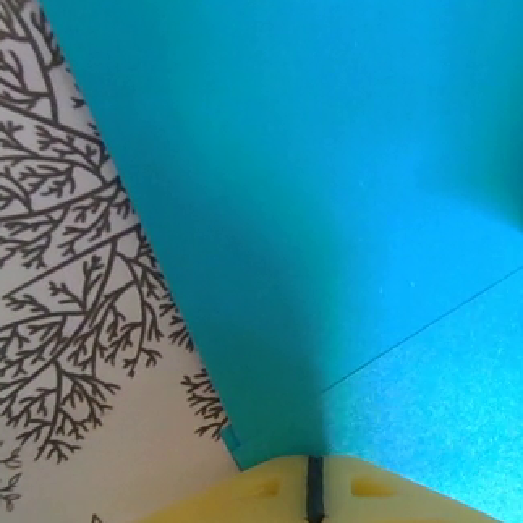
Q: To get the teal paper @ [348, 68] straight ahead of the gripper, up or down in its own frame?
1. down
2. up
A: 2.
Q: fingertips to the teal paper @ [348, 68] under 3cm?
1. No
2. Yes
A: 1.
